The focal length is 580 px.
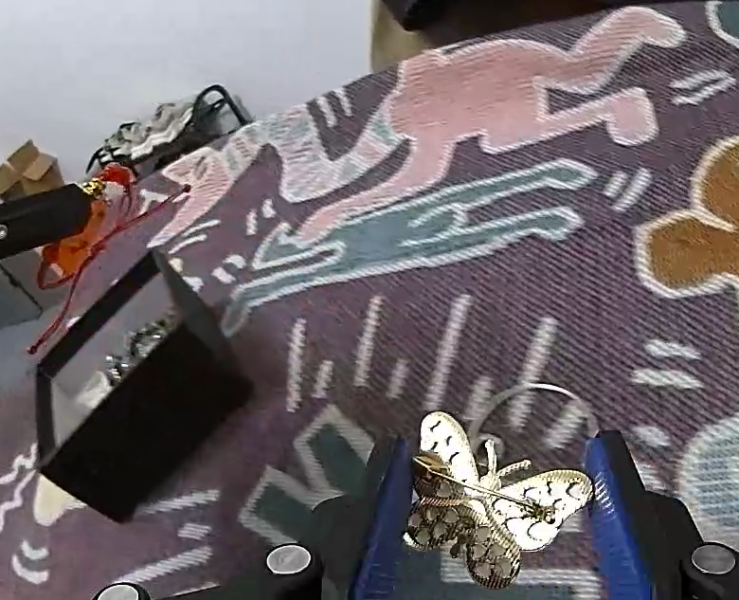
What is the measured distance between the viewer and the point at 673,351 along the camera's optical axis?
19.8cm

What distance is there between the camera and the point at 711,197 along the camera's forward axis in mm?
235

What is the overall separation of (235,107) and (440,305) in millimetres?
1834

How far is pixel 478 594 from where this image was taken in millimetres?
177

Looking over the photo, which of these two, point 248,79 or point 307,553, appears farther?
point 248,79

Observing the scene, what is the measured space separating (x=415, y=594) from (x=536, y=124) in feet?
0.915

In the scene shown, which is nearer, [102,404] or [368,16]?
[102,404]

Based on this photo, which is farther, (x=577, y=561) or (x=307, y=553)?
(x=577, y=561)

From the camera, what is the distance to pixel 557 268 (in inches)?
10.06

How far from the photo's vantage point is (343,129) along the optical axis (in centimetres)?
43.9

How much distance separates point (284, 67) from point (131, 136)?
0.585 meters

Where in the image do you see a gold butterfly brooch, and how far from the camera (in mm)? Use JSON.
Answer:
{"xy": [496, 508], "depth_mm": 116}

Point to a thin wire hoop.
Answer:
(534,399)

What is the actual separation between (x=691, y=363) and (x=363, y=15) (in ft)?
5.484

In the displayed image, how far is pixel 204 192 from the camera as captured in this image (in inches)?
20.00

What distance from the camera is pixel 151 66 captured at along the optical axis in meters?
1.864

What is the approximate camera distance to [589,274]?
244 millimetres

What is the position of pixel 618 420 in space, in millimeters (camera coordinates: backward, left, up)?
(-193, -88, -44)

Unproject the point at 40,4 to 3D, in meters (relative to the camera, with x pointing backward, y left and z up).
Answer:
(-1.713, 1.284, 1.054)
